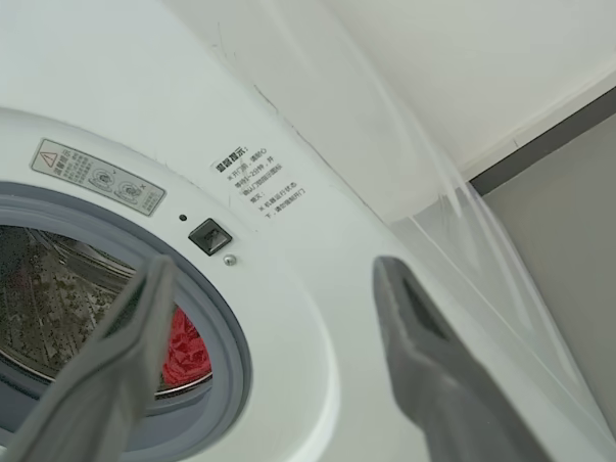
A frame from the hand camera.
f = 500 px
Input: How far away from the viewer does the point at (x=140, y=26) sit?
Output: 9 inches
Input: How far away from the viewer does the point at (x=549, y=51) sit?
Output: 32 inches
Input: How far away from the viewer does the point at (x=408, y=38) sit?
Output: 32 inches
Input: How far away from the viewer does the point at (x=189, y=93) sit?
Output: 10 inches
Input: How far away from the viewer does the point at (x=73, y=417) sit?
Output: 3 inches
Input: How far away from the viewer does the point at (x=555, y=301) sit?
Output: 28 inches
